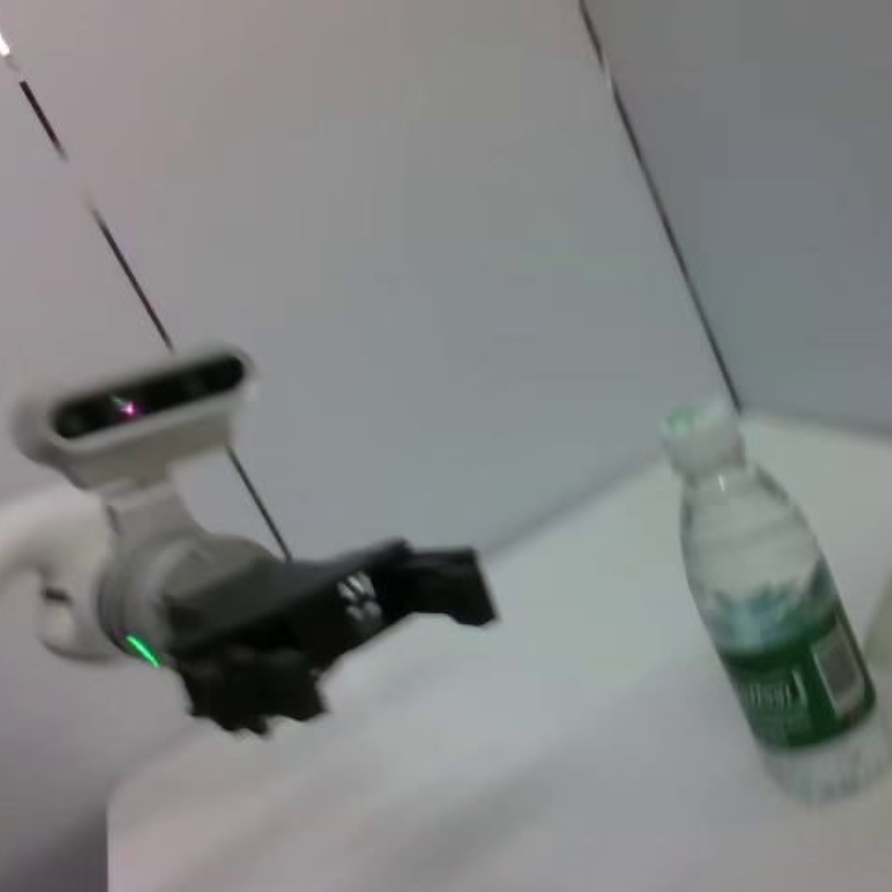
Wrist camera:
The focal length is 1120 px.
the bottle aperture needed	5.9 centimeters.
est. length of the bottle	18.3 centimeters.
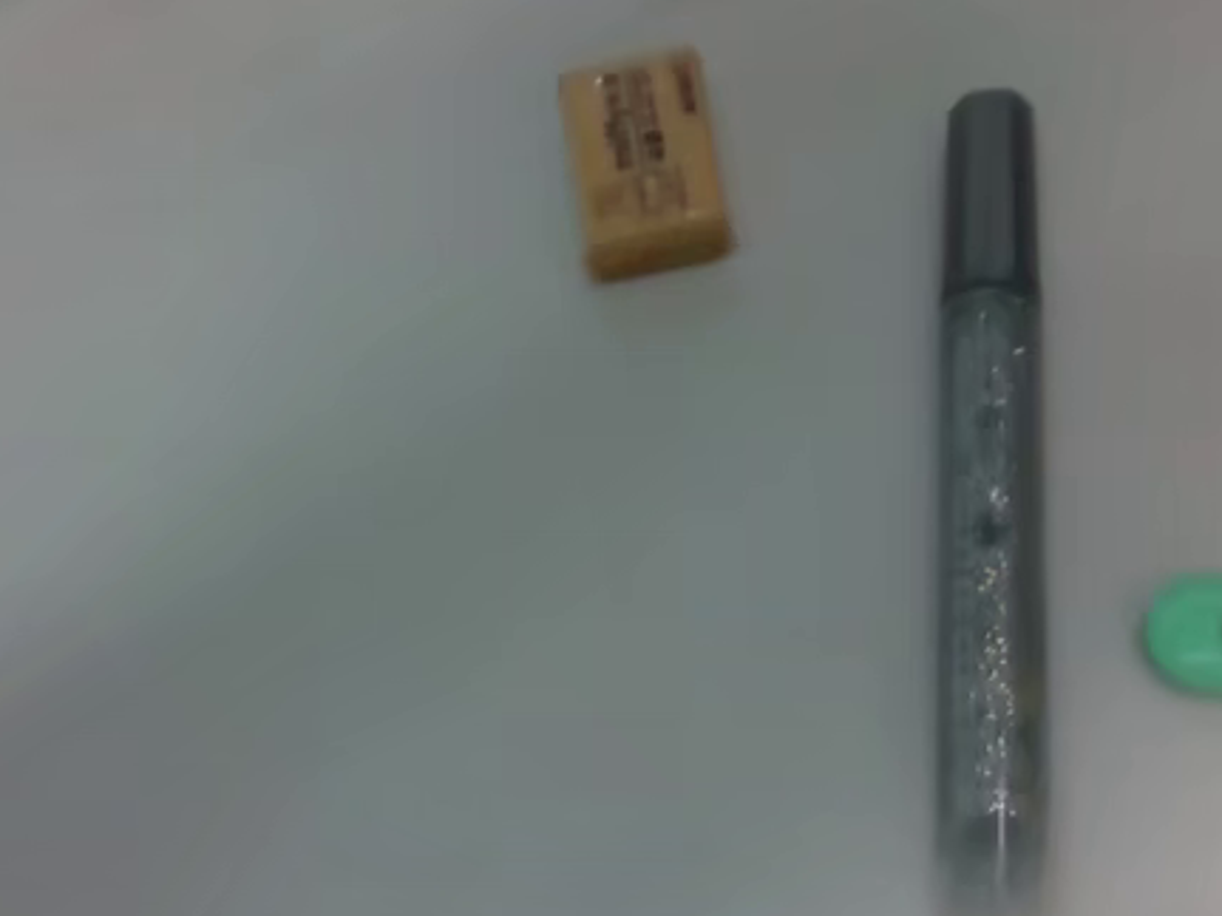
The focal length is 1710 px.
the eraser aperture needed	2.2 centimeters.
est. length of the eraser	3.3 centimeters.
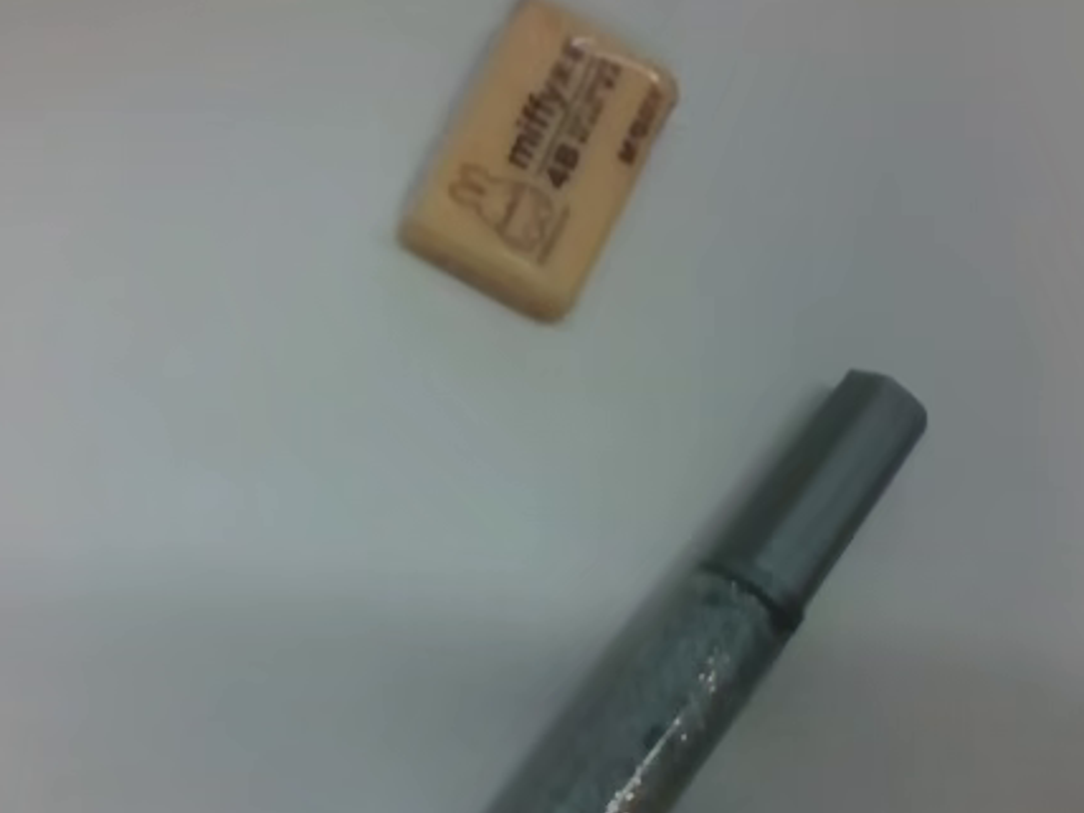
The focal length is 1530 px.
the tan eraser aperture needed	2.3 centimeters.
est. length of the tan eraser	3.4 centimeters.
